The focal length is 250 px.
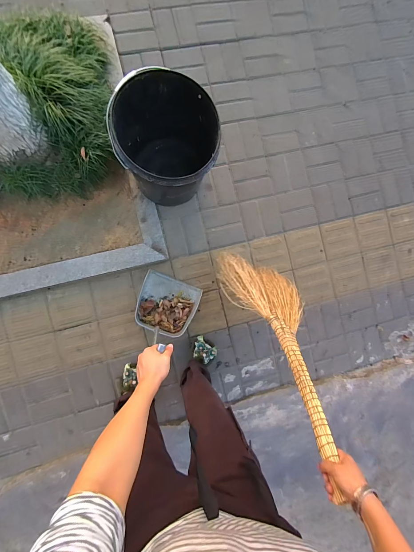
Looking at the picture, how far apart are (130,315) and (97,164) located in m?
0.69

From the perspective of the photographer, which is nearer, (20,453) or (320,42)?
(20,453)

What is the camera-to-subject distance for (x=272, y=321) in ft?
2.79

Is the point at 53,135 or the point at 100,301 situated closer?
the point at 53,135

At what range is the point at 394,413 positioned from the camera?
1319mm

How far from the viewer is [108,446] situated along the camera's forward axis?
1.275ft

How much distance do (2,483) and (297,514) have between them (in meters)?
1.39

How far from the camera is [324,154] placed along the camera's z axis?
4.296 feet

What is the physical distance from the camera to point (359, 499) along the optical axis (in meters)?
0.44

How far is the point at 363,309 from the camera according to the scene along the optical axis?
1347 millimetres

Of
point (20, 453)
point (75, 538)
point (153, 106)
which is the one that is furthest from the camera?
point (20, 453)

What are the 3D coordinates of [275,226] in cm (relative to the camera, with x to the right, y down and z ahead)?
(35.2, -25.2, 127.8)

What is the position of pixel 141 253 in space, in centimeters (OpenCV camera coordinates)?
(-30.7, -10.7, 116.8)

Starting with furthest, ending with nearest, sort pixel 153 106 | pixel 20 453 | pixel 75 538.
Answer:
pixel 20 453, pixel 153 106, pixel 75 538

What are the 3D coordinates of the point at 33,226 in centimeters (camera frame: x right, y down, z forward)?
(-78.2, -22.4, 112.6)

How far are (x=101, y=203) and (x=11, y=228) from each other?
1.320 ft

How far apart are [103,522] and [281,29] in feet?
6.25

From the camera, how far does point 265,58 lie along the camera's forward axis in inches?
50.35

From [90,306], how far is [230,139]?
3.479 ft

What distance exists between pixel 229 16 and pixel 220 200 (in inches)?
36.39

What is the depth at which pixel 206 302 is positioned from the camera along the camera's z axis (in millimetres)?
1242

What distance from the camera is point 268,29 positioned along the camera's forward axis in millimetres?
1272

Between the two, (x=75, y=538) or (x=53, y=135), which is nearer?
(x=75, y=538)
